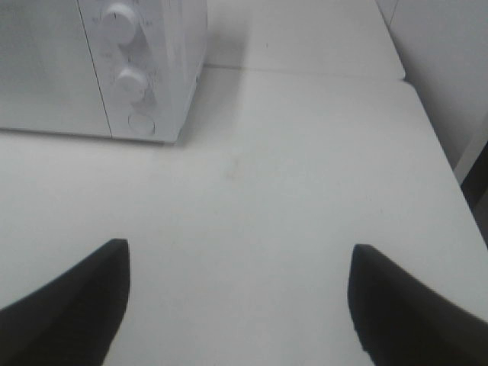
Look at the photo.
Seen from the gripper's frame, the fingertips reach the power knob at (x=131, y=85) by moving 12.9 centimeters left, 0.1 centimeters up and 37.1 centimeters forward.
The distance separating the round button at (x=119, y=17) from the fingertips is 37.1 centimeters.
